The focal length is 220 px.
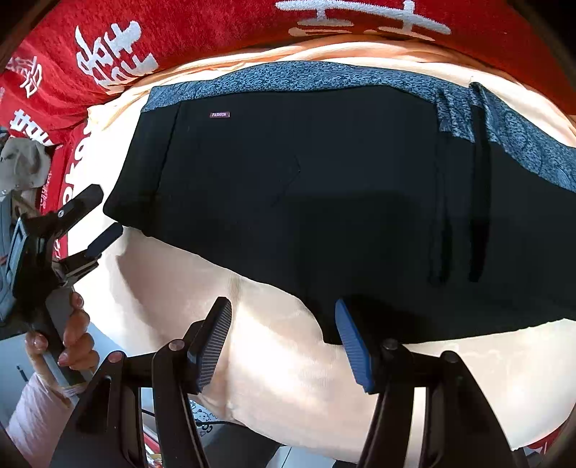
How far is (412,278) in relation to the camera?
123 mm

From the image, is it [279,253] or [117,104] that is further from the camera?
[117,104]

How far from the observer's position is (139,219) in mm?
204

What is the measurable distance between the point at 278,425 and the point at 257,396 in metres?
0.048

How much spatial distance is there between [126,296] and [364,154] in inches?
12.62

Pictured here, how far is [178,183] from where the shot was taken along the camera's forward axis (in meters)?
0.192

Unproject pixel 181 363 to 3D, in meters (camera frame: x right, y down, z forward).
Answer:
(-0.039, 0.045, 0.069)

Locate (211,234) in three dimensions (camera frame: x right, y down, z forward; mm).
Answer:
(-61, -8, 182)

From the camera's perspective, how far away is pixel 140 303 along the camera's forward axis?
0.234 metres

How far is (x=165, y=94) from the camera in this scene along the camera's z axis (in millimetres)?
192

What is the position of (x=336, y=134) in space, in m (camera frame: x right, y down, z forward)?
(0.040, -0.083, 0.149)

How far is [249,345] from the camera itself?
19.8 cm

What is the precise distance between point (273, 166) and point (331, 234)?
7.0 centimetres

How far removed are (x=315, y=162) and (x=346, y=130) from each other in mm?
35

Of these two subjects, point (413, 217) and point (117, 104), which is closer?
point (413, 217)

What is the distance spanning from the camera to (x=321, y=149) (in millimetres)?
153

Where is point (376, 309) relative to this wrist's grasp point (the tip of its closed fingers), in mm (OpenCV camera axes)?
(58, 5, 0)

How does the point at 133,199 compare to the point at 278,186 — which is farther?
the point at 133,199

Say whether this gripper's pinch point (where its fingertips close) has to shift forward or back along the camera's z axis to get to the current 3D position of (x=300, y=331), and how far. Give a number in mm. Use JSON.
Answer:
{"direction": "forward", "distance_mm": 45}

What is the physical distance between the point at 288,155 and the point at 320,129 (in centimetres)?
3.3

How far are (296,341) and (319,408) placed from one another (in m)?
0.076

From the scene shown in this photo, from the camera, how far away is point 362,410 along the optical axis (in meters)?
0.149

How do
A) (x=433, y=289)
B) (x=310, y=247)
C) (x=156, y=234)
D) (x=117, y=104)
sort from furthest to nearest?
(x=117, y=104)
(x=156, y=234)
(x=310, y=247)
(x=433, y=289)

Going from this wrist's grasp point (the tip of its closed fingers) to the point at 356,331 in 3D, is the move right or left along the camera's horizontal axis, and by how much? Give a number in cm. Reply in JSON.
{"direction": "right", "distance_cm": 3.0}

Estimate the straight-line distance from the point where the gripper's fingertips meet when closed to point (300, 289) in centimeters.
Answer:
3.0

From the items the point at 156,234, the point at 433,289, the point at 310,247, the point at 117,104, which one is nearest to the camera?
the point at 433,289

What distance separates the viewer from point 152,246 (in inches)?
8.75
